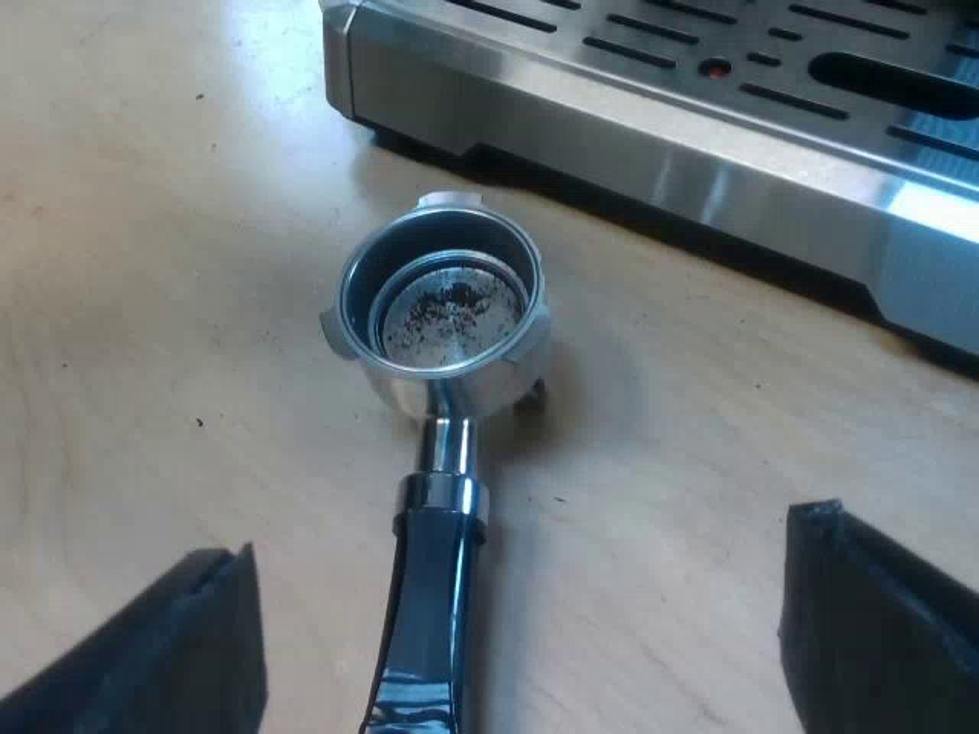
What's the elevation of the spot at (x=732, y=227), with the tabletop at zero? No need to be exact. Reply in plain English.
Its height is 1 in.
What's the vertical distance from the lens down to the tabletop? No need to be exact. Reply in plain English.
The camera is at 10 in.
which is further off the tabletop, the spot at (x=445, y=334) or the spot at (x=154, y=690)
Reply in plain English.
It's the spot at (x=154, y=690).
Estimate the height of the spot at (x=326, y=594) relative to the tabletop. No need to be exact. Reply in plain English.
It's 0 in up.
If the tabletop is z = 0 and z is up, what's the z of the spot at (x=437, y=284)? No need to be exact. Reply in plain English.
It's 2 in up.
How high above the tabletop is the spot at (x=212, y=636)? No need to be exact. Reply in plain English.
It's 7 in up.
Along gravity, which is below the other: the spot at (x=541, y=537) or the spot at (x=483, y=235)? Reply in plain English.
It's the spot at (x=541, y=537).
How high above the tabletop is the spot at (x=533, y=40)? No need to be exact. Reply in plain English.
It's 2 in up.
